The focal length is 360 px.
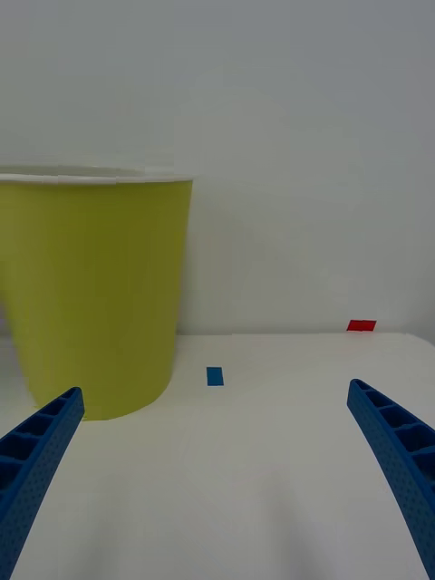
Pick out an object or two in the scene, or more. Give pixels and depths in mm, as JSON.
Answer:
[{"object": "light green bin", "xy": [95, 290], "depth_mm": 285}]

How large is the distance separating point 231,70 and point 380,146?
206 mm

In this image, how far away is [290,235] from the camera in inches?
18.82

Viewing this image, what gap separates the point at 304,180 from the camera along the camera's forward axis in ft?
1.48

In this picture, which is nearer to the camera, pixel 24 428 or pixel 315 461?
pixel 24 428

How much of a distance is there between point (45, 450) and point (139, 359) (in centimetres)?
23.0

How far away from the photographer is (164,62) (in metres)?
0.39

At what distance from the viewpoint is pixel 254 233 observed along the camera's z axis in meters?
0.47

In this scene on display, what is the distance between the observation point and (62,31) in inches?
14.52

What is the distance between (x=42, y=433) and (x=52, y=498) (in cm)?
19.2

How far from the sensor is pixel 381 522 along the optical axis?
0.26 meters

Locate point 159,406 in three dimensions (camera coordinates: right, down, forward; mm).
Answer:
(-58, 120, 369)

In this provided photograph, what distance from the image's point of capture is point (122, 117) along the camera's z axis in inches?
15.83

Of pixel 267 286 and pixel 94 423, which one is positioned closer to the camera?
pixel 94 423

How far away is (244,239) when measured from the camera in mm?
473

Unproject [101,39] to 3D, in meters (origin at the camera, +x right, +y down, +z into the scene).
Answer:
(-0.123, -0.268, 0.374)

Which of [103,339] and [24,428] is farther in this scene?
[103,339]

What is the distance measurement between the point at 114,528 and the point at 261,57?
46.9cm
